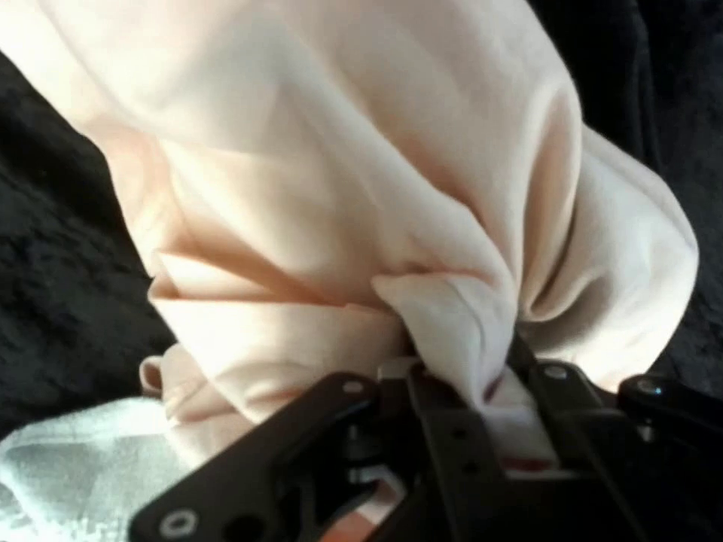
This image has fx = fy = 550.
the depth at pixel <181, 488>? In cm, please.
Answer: 9.0 cm
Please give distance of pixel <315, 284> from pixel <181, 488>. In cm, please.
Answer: 6.3 cm
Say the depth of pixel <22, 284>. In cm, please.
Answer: 21.5 cm
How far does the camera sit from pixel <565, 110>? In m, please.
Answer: 0.133 m
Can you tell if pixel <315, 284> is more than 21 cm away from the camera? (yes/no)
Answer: no
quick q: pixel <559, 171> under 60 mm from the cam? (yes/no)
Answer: no
